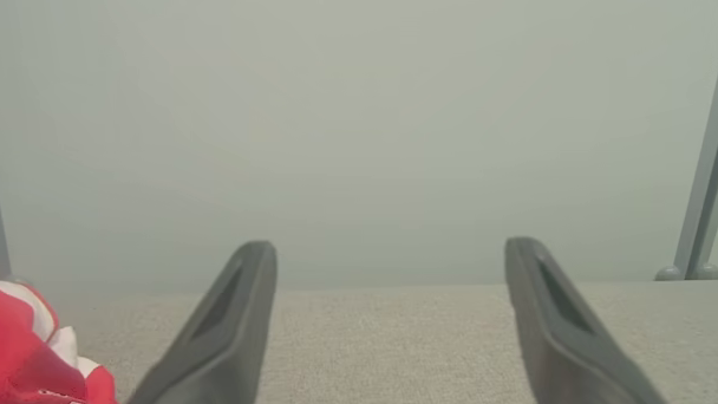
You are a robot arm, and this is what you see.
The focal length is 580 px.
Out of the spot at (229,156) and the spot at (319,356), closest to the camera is the spot at (319,356).
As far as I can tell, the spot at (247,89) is 0.71 metres from the camera.
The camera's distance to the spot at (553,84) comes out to 0.74 metres.
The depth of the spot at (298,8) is 0.69 metres.
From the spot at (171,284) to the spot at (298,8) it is 0.39 metres.
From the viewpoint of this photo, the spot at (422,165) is 0.77 metres away.
